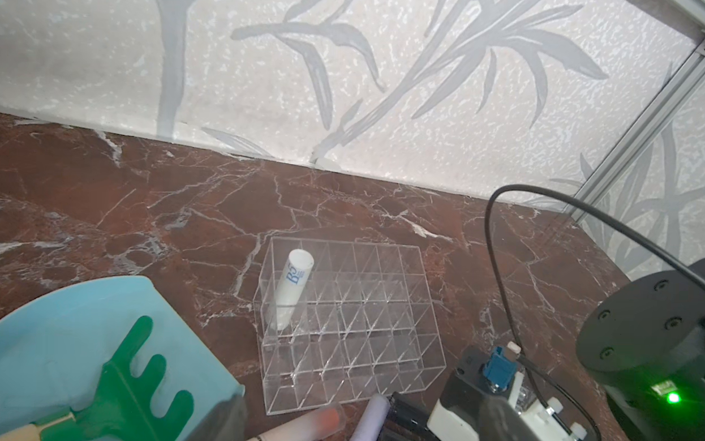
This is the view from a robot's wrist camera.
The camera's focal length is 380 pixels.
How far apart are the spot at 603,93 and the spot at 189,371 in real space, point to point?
75.7 centimeters
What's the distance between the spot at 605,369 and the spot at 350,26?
44.1 centimeters
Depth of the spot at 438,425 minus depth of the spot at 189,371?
-5.5 centimeters
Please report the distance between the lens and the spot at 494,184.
73.6 centimeters
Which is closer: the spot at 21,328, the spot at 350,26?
the spot at 21,328
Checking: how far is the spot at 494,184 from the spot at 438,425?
58.7 centimeters
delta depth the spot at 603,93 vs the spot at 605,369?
51.6 centimeters
